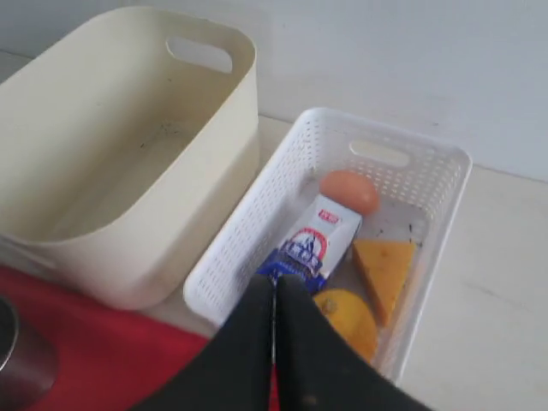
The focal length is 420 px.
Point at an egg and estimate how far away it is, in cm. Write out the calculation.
Pixel: (353, 190)
Edge pixels: (325, 176), (379, 203)
Span in the image = √((379 - 325)² + (203 - 176)²) = 60 px
Actual span ≈ 5.5 cm
Depth = focal length · actual span / span in the image = 420 · 5.5 / 60 = 38.5 cm
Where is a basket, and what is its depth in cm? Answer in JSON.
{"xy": [419, 173], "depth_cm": 37.1}
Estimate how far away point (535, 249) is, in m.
0.383
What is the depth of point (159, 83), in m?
0.470
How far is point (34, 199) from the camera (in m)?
0.394
